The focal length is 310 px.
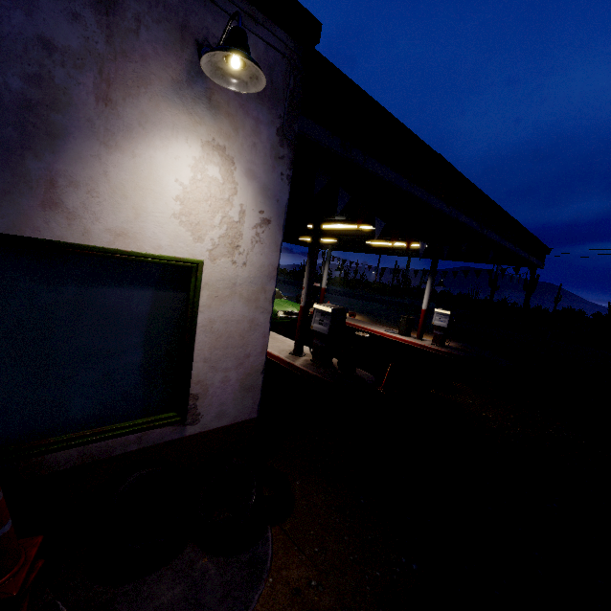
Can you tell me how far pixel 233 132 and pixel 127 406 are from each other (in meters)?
2.62

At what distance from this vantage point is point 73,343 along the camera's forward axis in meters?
2.33

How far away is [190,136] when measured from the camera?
2549 millimetres

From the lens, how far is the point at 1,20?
1.76 m

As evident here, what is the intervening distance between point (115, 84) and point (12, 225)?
46.8 inches

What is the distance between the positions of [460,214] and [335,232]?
663cm

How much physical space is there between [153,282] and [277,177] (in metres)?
1.62

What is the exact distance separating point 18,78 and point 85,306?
1466mm

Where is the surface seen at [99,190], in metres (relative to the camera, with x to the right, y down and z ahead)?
(-1.49, -0.83, 2.21)

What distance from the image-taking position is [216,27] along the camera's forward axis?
8.28 ft

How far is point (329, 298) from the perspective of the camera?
27.9 m

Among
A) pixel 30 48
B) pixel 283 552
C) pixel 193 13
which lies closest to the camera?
pixel 30 48

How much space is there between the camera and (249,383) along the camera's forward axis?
347 cm

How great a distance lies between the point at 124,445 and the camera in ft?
8.79

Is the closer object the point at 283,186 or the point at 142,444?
the point at 142,444

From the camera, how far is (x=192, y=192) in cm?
265

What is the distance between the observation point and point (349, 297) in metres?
30.8

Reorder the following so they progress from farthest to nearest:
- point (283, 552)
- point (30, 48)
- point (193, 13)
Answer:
1. point (283, 552)
2. point (193, 13)
3. point (30, 48)

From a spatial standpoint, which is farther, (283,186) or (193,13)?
(283,186)

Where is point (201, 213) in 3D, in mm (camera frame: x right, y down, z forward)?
(-929, -828, 2735)

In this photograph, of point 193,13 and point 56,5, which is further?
point 193,13

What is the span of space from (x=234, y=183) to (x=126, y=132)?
2.98 ft

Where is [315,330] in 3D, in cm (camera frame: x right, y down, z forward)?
(25, 64, 787)
